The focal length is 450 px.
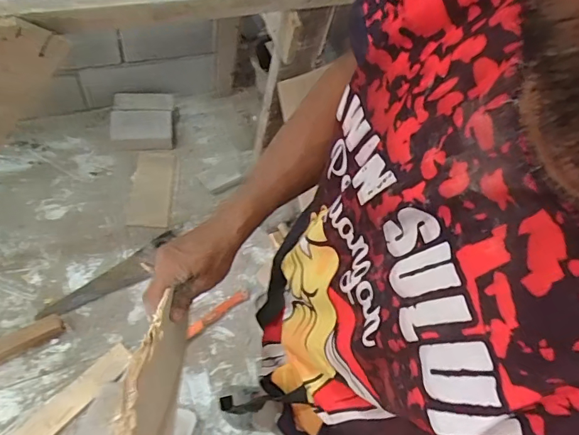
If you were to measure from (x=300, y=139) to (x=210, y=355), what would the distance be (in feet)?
3.078

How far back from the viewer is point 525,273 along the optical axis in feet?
0.598

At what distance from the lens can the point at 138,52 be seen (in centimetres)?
141.5

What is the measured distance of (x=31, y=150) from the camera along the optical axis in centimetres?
144.3

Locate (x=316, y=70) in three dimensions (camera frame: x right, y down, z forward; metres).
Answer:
(0.072, -0.384, 1.188)

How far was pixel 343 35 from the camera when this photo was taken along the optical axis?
3.609 feet

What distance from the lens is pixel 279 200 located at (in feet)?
1.635

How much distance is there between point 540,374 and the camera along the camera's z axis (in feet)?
0.555

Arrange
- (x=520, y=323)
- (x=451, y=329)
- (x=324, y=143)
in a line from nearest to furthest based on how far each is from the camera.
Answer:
(x=520, y=323) → (x=451, y=329) → (x=324, y=143)

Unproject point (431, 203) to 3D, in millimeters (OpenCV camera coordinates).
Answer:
(71, -7, 228)

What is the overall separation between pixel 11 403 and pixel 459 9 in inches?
51.40

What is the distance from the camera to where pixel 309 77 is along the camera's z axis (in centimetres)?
119.5

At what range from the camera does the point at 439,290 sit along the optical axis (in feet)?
0.703

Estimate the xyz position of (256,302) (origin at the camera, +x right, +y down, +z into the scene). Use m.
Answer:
(-0.099, 0.253, 1.360)

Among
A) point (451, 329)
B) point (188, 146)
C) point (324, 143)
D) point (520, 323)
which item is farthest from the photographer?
point (188, 146)

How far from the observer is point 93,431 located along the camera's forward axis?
1.113 meters

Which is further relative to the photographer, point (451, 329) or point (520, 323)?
point (451, 329)

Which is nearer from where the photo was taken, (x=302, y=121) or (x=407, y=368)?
(x=407, y=368)

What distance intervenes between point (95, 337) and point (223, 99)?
3.085ft

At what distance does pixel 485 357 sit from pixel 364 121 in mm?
180

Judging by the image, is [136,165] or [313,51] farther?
[136,165]

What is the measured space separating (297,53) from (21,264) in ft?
3.145

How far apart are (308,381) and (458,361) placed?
0.243 metres
